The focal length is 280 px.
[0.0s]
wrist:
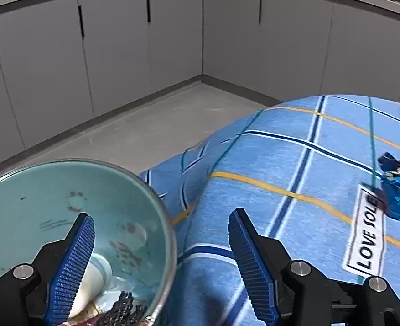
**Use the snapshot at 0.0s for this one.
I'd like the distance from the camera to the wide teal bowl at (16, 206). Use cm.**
26.5 centimeters

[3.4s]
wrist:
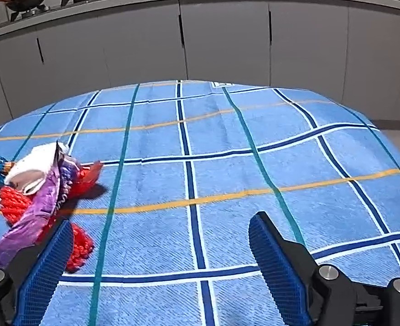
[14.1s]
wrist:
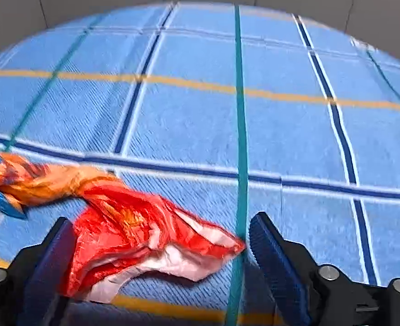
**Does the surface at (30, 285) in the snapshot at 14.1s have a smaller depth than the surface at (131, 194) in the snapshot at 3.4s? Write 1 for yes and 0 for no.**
1

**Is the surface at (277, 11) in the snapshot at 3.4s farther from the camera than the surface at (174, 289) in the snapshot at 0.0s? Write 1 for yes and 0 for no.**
1

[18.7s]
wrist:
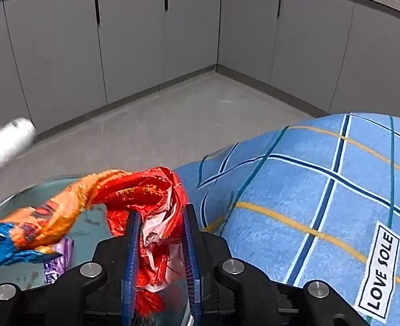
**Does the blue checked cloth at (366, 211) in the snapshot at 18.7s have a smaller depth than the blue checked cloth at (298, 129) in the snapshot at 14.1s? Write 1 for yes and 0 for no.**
0

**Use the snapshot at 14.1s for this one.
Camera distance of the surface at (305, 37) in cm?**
27.4 centimeters

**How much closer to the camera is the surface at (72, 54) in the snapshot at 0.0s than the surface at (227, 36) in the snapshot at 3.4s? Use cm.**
17.6 centimeters

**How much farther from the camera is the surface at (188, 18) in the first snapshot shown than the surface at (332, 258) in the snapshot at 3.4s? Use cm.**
133.9 centimeters

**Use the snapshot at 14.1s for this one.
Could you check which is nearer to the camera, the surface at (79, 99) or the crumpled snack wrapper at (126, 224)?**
the crumpled snack wrapper at (126, 224)

